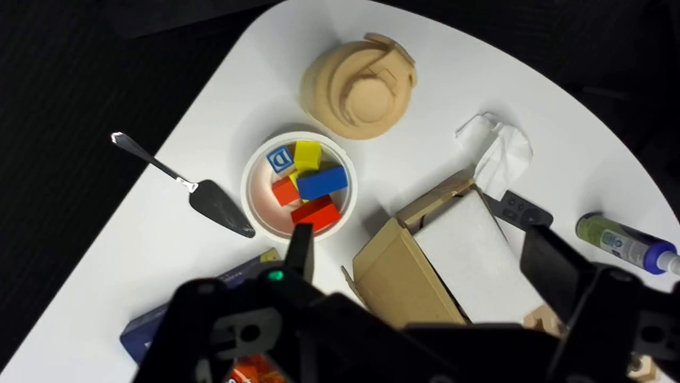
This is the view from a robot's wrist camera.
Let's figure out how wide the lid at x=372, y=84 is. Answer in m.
roughly 0.079 m
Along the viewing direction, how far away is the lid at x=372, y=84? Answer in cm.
About 30.6 cm from the camera.
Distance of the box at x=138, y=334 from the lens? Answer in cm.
54.3 cm.
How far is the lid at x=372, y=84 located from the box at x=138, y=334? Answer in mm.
Approximately 480 mm.
